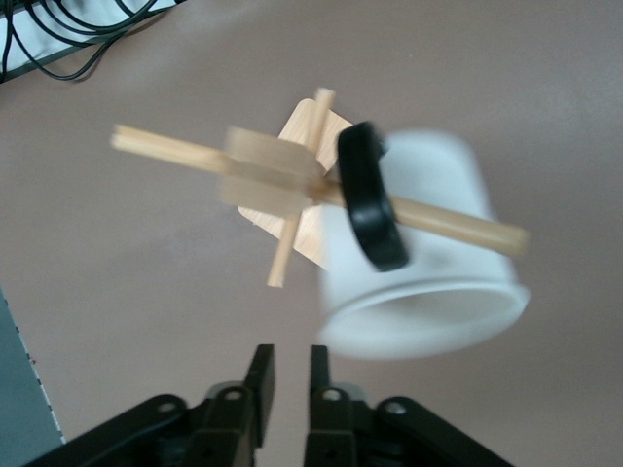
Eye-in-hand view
1. Does the photo show a wooden rack?
yep
2. Give me the difference in range between the point at (x=310, y=305) and the cup at (x=427, y=263), the first being farther. In cm, please. Roughly is fine. It may not be in the frame, in which case answer 'NOT_FOUND'.
32
3. How far off is the point at (x=227, y=373) from whoever took this picture? In cm, please. Roughly is fine.
50
